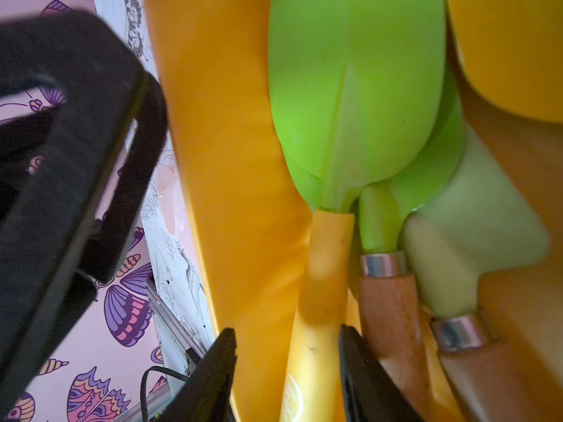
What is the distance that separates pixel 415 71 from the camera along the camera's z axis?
71 millimetres

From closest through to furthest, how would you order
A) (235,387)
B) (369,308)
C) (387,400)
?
1. (387,400)
2. (369,308)
3. (235,387)

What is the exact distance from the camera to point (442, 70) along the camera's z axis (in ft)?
0.218

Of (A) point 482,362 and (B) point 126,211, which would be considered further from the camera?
(B) point 126,211

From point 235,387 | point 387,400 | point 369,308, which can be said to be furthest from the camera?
point 235,387

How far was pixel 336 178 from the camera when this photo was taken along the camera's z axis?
0.292ft

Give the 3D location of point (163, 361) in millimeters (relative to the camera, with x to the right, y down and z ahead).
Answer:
(-281, 334, 579)

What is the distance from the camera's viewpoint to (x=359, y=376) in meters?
0.071

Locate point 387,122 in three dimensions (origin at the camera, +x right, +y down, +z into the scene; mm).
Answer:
(36, -28, 79)

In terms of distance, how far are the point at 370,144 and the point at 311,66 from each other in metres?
0.036

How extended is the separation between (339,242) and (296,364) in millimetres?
48

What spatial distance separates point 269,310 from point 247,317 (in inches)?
0.48

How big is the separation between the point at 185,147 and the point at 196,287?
26.0 centimetres

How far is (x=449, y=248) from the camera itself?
80 millimetres

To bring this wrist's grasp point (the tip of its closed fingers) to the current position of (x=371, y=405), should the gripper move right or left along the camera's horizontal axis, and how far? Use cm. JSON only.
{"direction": "right", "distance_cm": 2.1}

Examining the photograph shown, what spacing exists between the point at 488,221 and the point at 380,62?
0.188ft

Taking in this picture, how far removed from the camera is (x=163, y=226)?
1.163 ft

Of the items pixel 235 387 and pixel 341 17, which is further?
pixel 235 387

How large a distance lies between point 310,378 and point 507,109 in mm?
101

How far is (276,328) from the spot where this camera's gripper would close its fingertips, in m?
0.025

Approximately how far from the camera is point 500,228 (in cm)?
6.9

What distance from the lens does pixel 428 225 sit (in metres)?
0.083

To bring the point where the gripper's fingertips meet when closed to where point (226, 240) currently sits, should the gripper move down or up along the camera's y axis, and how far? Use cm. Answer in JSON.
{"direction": "up", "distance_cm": 3.8}

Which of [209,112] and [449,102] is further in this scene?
[209,112]

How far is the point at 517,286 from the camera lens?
0.247 feet

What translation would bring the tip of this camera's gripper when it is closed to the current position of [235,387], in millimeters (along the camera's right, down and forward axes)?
(-24, 25, 13)

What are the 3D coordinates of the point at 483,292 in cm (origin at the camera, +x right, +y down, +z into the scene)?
(7.1, 2.7, 8.2)
